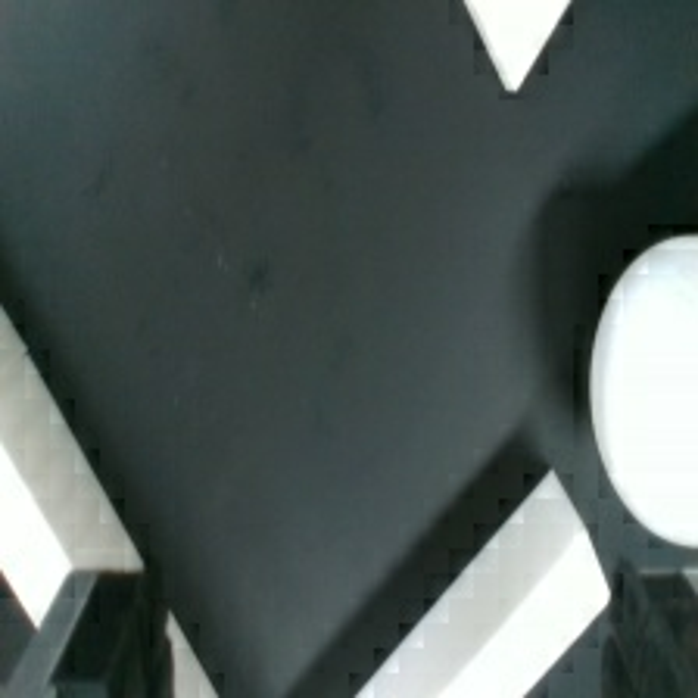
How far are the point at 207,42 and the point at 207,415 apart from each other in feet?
0.262

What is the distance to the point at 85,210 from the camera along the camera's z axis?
0.182 metres

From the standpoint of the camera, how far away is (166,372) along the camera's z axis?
0.635ft

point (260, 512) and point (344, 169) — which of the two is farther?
point (260, 512)

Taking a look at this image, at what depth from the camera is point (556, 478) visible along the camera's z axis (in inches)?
7.94

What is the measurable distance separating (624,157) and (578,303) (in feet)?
0.114

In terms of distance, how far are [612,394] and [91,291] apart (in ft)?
0.627

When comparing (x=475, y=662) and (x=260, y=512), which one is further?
(x=260, y=512)

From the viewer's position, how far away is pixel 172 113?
17.8 centimetres

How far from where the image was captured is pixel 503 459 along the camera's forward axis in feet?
0.676

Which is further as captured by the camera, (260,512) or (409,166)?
(260,512)

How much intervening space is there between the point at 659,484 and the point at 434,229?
0.092m

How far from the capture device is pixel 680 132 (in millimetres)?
187

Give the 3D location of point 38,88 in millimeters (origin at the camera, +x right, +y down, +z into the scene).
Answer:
(-112, -51, 175)

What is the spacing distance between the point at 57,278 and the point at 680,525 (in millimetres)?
230

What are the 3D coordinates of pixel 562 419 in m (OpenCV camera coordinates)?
(0.086, 0.018, 0.204)

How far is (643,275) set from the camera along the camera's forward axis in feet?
0.553

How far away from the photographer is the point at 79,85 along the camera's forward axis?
0.575 feet

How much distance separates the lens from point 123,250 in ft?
0.608

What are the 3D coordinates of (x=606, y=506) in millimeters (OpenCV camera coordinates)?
(108, 39, 212)
